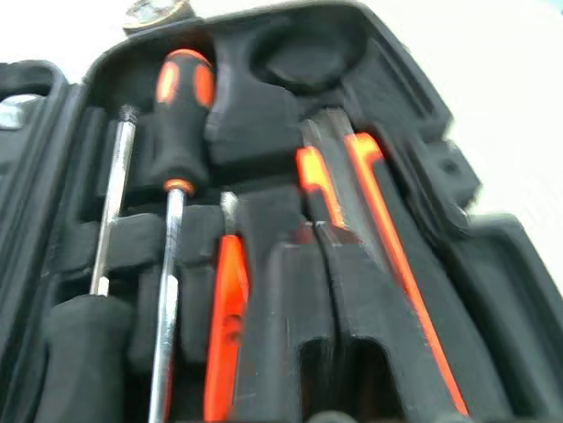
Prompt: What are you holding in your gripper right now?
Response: Nothing that can be seen.

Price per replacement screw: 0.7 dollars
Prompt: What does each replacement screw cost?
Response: 0.7 dollars

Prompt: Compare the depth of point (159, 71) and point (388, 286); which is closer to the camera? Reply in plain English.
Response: Point (388, 286) is nearer.

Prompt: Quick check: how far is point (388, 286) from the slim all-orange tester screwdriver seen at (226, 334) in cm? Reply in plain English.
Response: That's roughly 4.8 cm.

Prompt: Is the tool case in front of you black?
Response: Yes, the tool case is black.

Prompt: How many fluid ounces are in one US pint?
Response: There are 16 US fluid ounces in one US pint.

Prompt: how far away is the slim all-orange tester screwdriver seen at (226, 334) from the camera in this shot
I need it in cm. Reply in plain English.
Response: Maybe 9.6 cm.

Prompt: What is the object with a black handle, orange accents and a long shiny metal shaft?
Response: It is a screwdriver.

